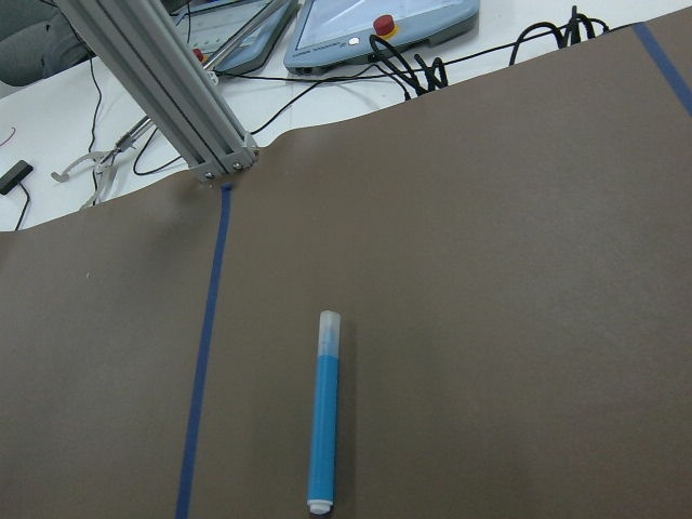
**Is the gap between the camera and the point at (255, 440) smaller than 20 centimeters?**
no

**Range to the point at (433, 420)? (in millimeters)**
approximately 310 millimeters

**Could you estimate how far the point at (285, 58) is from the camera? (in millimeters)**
approximately 778 millimeters

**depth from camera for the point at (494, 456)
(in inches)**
approximately 11 inches

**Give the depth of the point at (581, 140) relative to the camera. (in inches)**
approximately 15 inches

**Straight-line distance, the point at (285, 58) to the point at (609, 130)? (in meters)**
approximately 0.54 meters

